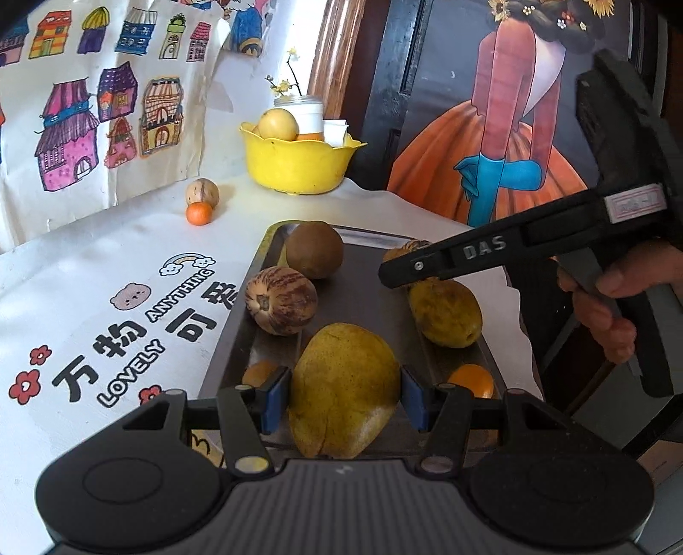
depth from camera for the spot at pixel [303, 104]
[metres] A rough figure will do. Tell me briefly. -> Around 0.42 metres.
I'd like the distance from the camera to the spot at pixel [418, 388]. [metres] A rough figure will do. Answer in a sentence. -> I'd say 0.11 metres.
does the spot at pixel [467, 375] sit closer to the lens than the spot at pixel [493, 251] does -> No.
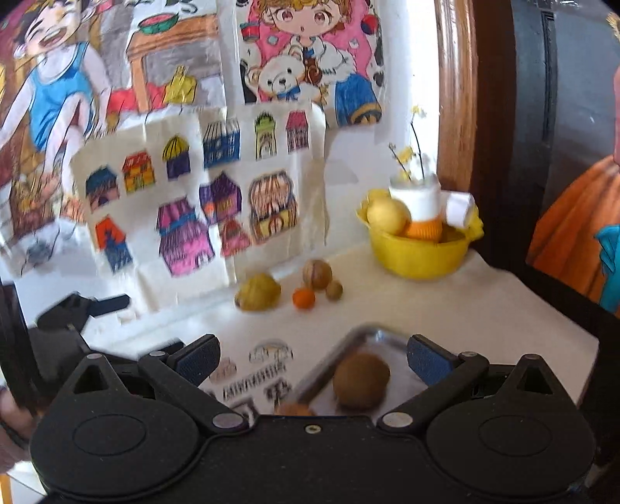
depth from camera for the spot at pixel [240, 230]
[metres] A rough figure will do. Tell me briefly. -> Around 0.42 metres.
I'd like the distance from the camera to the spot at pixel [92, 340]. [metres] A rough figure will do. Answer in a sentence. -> I'd say 0.36 metres.
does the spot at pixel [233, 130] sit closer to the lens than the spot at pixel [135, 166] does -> No.
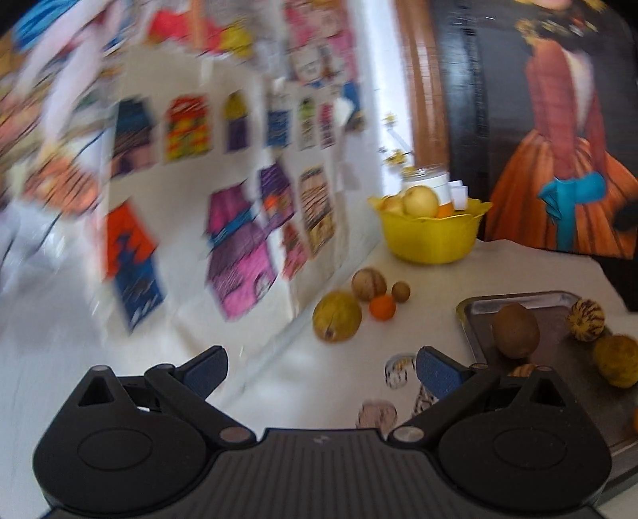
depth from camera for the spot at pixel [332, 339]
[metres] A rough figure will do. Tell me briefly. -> Around 0.31 metres.
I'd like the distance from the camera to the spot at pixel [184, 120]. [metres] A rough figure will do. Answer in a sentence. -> I'd say 0.18 metres.
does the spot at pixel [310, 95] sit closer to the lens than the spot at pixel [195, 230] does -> No.
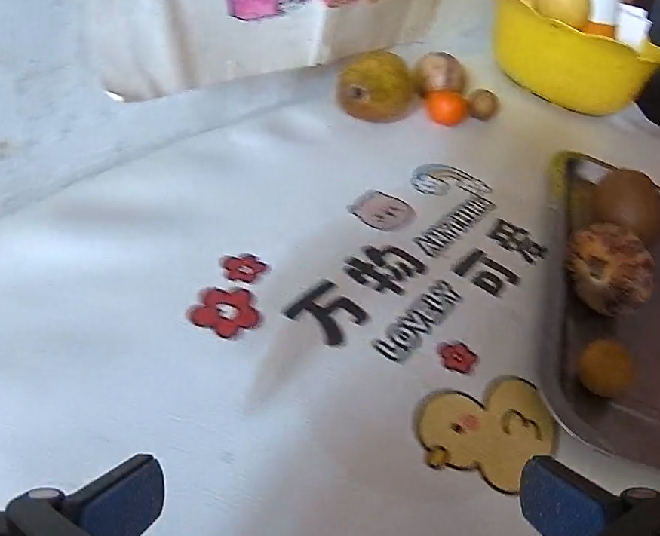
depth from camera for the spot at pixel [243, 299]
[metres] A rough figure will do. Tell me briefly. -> Around 0.26 metres.
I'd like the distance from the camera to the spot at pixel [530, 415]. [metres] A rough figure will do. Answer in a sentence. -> I'd say 0.23 metres.
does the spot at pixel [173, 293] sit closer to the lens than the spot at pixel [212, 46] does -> Yes.
